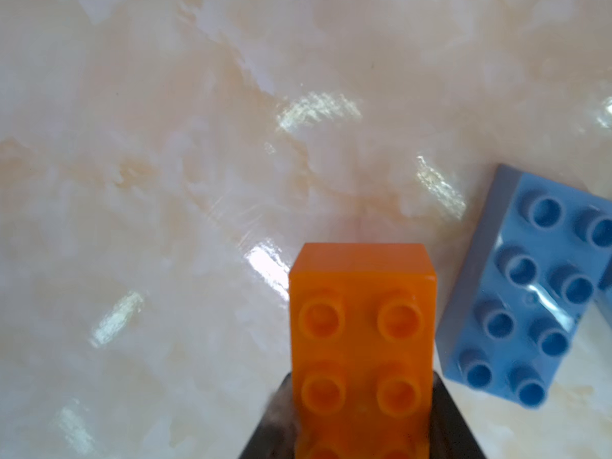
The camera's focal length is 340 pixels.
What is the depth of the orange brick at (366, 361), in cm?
7.0
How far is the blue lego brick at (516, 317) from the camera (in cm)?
9.7
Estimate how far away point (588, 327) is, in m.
0.122
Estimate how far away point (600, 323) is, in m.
0.121
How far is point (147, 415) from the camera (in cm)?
14.1
